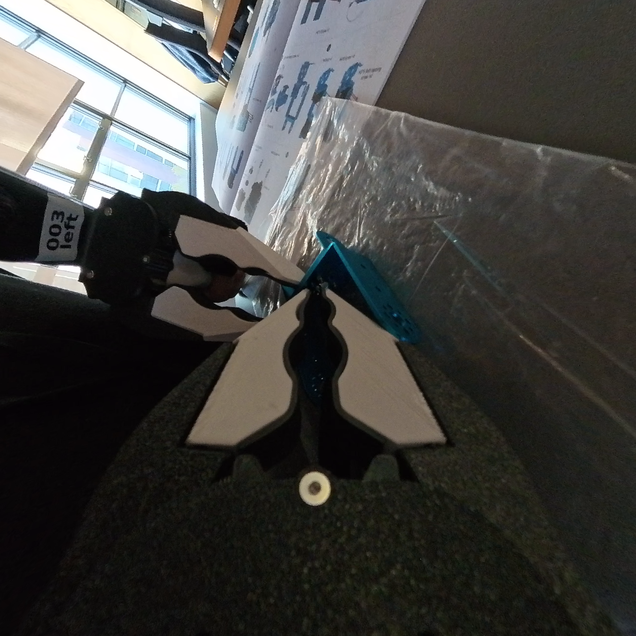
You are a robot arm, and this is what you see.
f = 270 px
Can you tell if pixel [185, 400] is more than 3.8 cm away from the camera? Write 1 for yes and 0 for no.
1
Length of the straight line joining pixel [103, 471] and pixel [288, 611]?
~19.6 cm
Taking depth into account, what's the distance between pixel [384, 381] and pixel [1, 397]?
~22.4 cm
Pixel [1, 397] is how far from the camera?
~15.8 cm
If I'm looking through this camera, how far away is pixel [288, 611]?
~3.8 cm
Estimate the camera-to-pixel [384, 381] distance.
~8.0 cm
